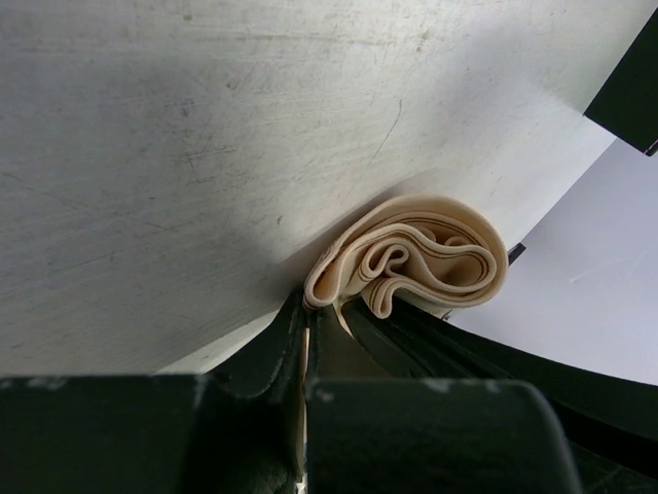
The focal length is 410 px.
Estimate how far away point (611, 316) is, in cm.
65.5
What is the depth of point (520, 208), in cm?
39.0
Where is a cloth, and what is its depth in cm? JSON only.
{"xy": [426, 249], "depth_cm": 14.4}
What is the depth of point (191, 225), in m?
0.083
